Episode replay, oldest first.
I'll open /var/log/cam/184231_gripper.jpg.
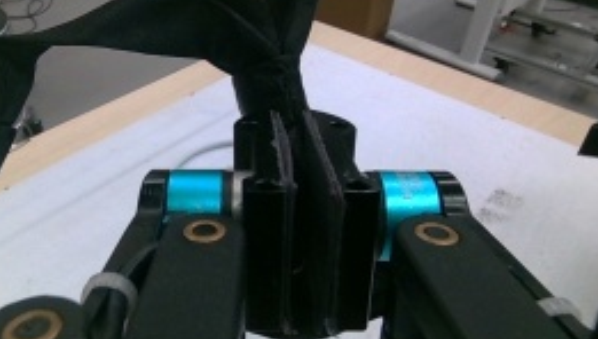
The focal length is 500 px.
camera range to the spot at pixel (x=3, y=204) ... 349 mm.
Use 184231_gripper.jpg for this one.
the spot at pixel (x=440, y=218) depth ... 77 mm.
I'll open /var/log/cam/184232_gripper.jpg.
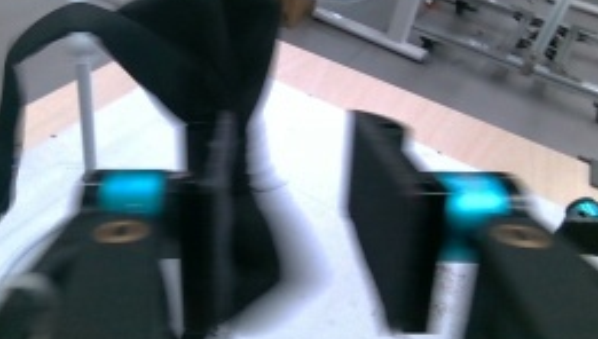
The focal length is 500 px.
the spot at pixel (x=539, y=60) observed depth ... 2025 mm.
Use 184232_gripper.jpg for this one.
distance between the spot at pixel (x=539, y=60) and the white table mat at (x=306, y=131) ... 1880 mm.
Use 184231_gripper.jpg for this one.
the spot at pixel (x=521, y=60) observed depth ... 2146 mm.
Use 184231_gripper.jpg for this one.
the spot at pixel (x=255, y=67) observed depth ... 94 mm.
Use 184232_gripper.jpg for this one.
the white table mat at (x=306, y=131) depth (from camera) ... 436 mm.
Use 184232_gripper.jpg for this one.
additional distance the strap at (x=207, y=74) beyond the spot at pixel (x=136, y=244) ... 31 mm.
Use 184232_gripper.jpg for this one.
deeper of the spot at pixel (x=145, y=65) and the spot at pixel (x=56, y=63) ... The spot at pixel (x=56, y=63).
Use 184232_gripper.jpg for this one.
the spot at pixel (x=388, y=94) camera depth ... 540 mm.
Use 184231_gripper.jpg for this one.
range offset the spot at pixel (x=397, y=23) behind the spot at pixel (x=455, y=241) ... 2418 mm.
